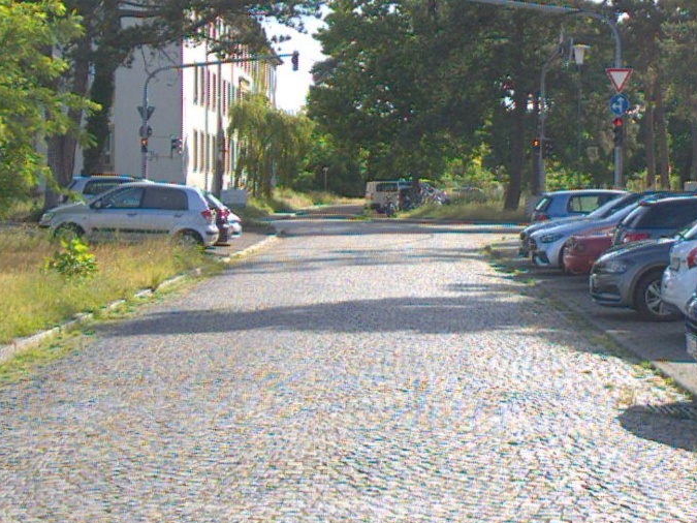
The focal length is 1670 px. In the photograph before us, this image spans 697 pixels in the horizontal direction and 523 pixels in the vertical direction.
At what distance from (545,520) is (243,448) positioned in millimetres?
2539

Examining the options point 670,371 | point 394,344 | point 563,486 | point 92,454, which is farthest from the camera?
point 394,344

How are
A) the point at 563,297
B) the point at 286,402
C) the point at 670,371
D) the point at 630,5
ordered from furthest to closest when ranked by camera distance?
the point at 630,5, the point at 563,297, the point at 670,371, the point at 286,402

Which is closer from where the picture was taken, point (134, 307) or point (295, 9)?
point (134, 307)

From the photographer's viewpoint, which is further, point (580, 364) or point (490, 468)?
point (580, 364)

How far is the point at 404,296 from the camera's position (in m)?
23.4

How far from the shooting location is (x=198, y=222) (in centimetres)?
3531

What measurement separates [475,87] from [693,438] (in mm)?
65487

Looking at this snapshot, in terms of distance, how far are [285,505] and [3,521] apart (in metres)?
1.30

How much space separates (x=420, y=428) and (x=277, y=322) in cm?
805

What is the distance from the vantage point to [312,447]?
9.79 metres

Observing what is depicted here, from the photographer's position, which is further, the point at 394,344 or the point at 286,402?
the point at 394,344

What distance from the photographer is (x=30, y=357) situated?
15892 mm

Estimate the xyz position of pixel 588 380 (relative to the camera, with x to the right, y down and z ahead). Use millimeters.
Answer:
(1986, 937, 13765)

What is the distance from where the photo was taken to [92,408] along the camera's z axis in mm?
11907

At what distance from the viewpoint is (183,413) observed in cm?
1147

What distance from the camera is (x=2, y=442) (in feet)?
33.7

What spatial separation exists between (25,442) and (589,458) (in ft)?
11.1

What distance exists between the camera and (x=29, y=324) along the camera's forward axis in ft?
56.2

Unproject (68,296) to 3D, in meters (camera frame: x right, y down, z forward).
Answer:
(-3.34, 0.39, 20.19)

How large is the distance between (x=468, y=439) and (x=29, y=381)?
4831mm

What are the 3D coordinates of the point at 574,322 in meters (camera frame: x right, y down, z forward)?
(2.72, 0.71, 20.00)

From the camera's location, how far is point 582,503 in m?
8.43
